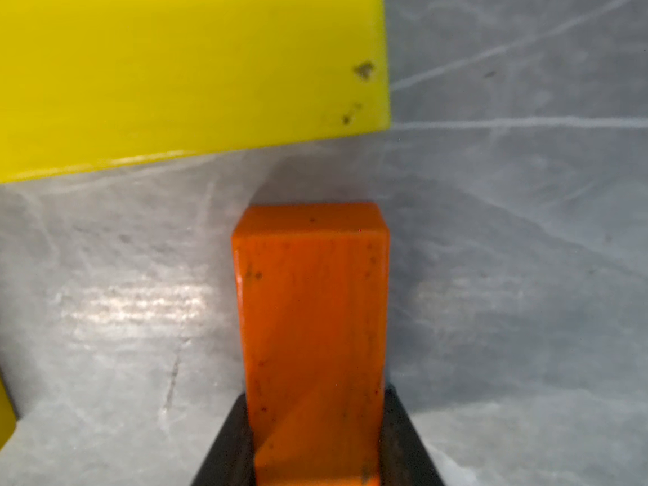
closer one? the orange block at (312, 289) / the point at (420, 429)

The orange block at (312, 289) and the point at (420, 429) differ in depth, and the closer of them is the orange block at (312, 289).

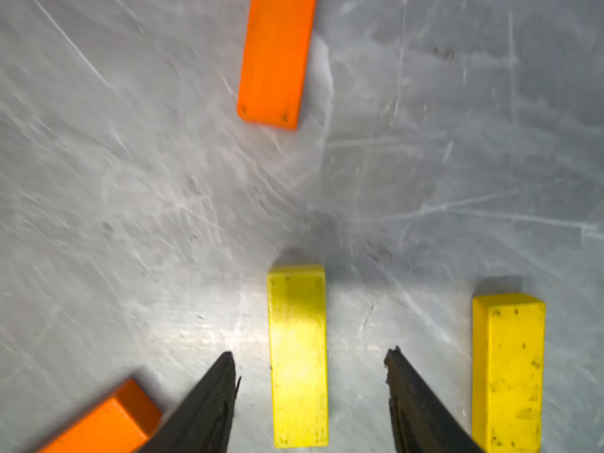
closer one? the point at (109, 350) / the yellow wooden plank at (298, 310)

The point at (109, 350) and the yellow wooden plank at (298, 310) differ in depth, and the closer of them is the yellow wooden plank at (298, 310).

